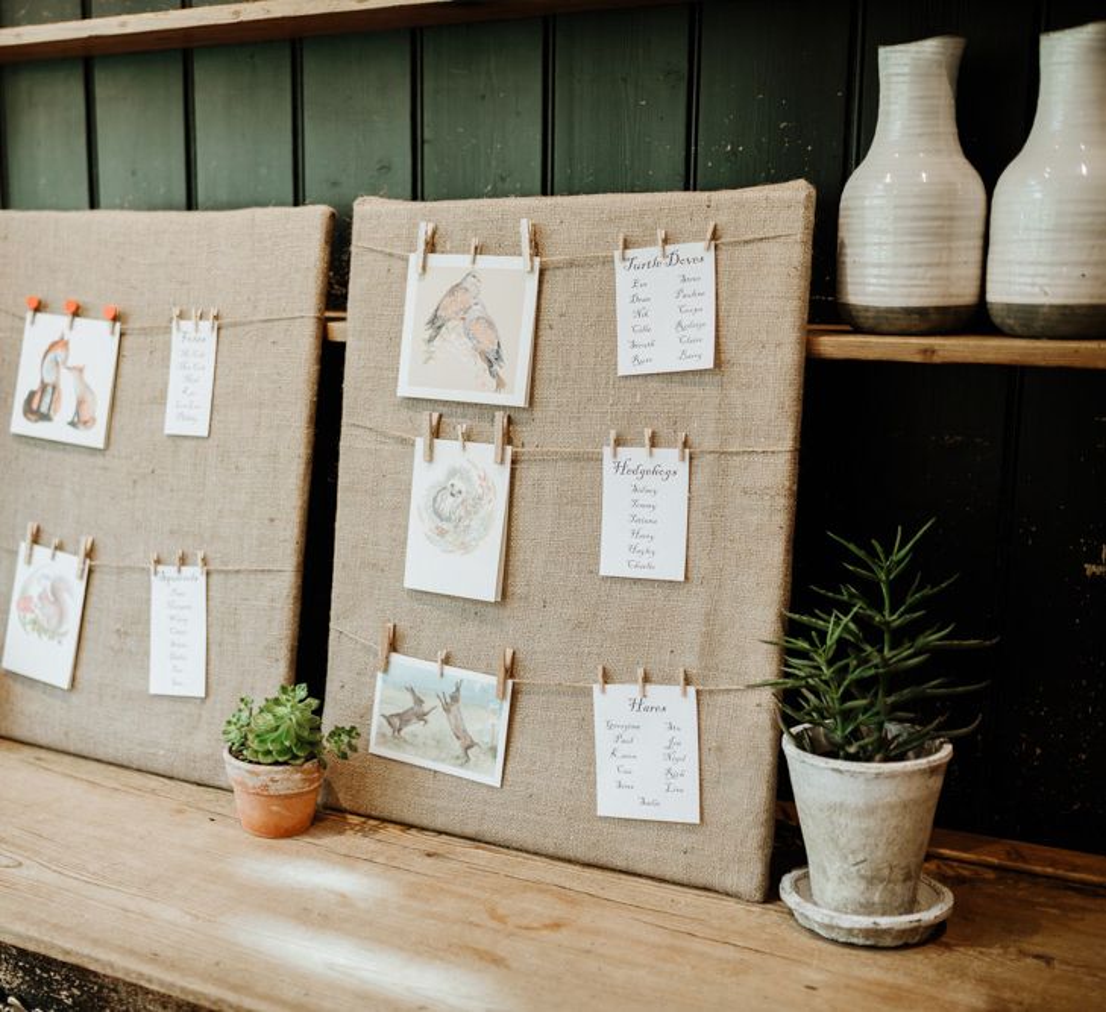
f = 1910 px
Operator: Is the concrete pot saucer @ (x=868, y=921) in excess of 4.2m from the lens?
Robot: No
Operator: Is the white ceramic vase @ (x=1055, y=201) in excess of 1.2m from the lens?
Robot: Yes
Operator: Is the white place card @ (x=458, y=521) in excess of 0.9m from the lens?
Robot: Yes
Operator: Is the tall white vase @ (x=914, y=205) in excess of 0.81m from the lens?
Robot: Yes
